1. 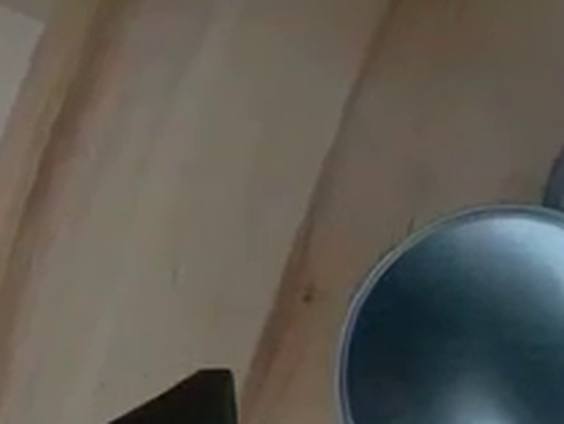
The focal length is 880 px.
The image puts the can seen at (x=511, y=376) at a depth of 16.7cm.
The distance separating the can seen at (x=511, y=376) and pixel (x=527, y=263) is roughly 2.3cm.
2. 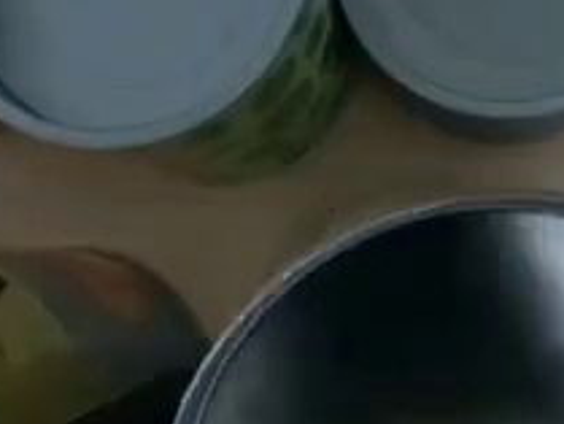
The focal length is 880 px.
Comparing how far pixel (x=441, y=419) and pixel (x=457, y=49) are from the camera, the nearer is pixel (x=441, y=419).
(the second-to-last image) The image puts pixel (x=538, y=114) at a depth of 26.2cm.
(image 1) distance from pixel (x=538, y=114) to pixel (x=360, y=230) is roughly 6.5cm
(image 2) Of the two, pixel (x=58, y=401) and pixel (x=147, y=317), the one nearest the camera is pixel (x=58, y=401).
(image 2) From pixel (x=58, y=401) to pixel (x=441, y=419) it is 6.0cm.
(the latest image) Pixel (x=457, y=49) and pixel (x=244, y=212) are 6.0cm apart.
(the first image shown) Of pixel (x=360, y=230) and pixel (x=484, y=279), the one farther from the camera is pixel (x=360, y=230).
